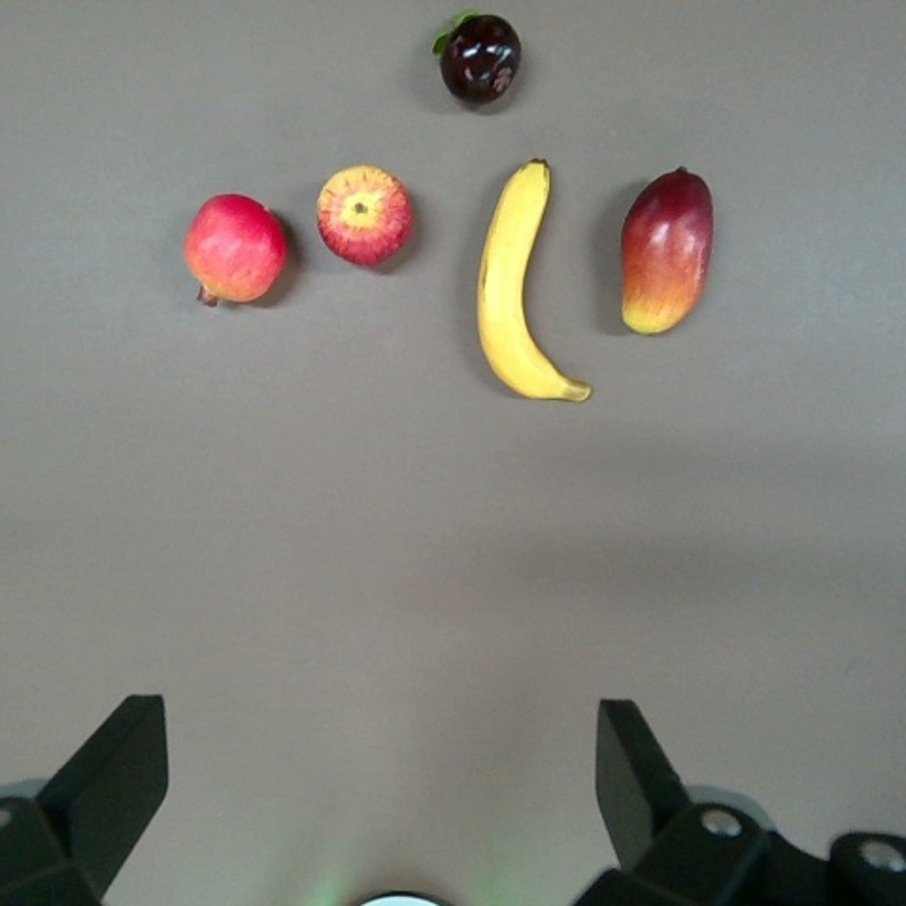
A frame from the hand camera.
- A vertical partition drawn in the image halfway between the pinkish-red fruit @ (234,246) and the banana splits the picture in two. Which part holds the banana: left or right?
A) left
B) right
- B
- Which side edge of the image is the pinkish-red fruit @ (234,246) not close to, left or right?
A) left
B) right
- B
